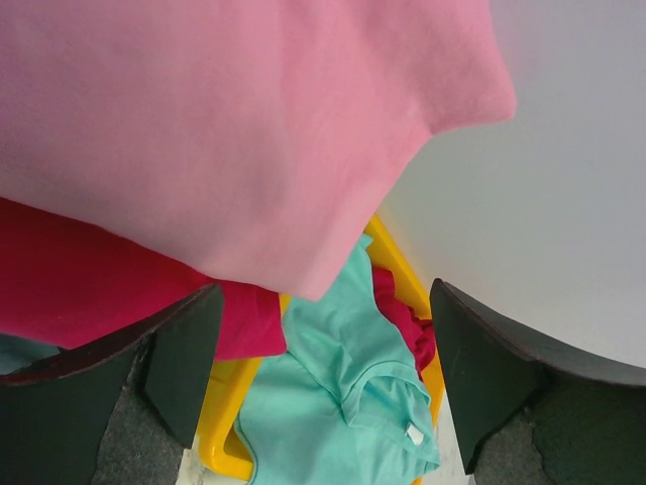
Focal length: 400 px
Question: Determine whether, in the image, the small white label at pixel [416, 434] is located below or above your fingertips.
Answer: In the image, the small white label at pixel [416, 434] is below the fingertips.

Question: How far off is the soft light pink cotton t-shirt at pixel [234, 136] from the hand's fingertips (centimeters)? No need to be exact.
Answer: roughly 7 cm

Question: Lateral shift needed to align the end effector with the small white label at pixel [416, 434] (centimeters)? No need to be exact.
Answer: Roughly 9 cm right for the small white label at pixel [416, 434].

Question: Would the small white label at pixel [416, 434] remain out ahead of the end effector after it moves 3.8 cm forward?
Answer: no

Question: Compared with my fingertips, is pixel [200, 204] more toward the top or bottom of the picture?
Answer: Pixel [200, 204] is closer to the top edge than the fingertips.

